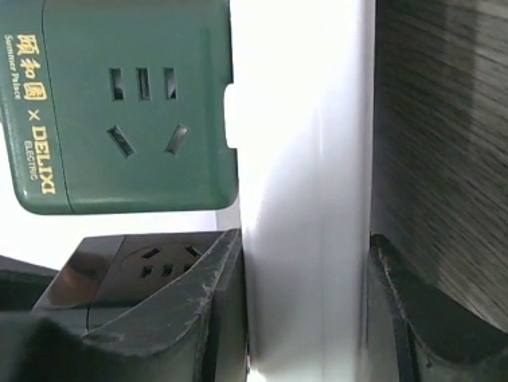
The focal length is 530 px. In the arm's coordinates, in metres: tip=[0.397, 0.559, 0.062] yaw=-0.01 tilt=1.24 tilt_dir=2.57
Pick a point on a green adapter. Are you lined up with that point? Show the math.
Green adapter: pixel (118, 105)
Where the gripper would land if it went straight down: (416, 223)
Gap right in the picture ~ -0.006 m
Gap up in the picture ~ 0.042 m
Picture right, in the arm's axes = (cos(yaw), sin(yaw)) = (cos(-0.01), sin(-0.01)) = (1.000, -0.010)
Picture up, in the arm's axes = (-sin(yaw), cos(yaw)) = (0.010, 1.000)
Move = gap right * picture right + gap up * picture up = -0.006 * (1.000, -0.010) + 0.042 * (0.010, 1.000) = (-0.006, 0.042) m
Goal = tip + move = (0.397, 0.559) + (-0.006, 0.042) = (0.391, 0.601) m
Length of the move = sqrt((-0.006)**2 + 0.042**2) = 0.042 m
Lined up (within 0.02 m)? 0.042 >= 0.02, so no
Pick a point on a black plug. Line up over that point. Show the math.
Black plug: pixel (139, 260)
Where the gripper would land if it went straight down: (416, 223)
Gap right in the picture ~ -0.036 m
Gap up in the picture ~ -0.014 m
Picture right, in the arm's axes = (cos(yaw), sin(yaw)) = (cos(-0.01), sin(-0.01)) = (1.000, -0.010)
Picture up, in the arm's axes = (-sin(yaw), cos(yaw)) = (0.010, 1.000)
Move = gap right * picture right + gap up * picture up = -0.036 * (1.000, -0.010) + (-0.014) * (0.010, 1.000) = (-0.036, -0.014) m
Goal = tip + move = (0.397, 0.559) + (-0.036, -0.014) = (0.361, 0.545) m
Length of the move = sqrt((-0.036)**2 + (-0.014)**2) = 0.039 m
Lined up already (within 0.02 m)? 0.039 >= 0.02, so no
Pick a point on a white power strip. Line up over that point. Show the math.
White power strip: pixel (305, 125)
Where the gripper would land if it went straight down: (416, 223)
Gap right in the picture ~ 0.026 m (as if seen from straight overhead; perspective puts the point's pixel left of the landing spot)
Gap up in the picture ~ 0.041 m
Picture right, in the arm's axes = (cos(yaw), sin(yaw)) = (cos(-0.01), sin(-0.01)) = (1.000, -0.010)
Picture up, in the arm's axes = (-sin(yaw), cos(yaw)) = (0.010, 1.000)
Move = gap right * picture right + gap up * picture up = 0.026 * (1.000, -0.010) + 0.041 * (0.010, 1.000) = (0.026, 0.041) m
Goal = tip + move = (0.397, 0.559) + (0.026, 0.041) = (0.423, 0.600) m
Length of the move = sqrt(0.026**2 + 0.041**2) = 0.049 m
Lined up already (within 0.02 m)? 0.049 >= 0.02, so no
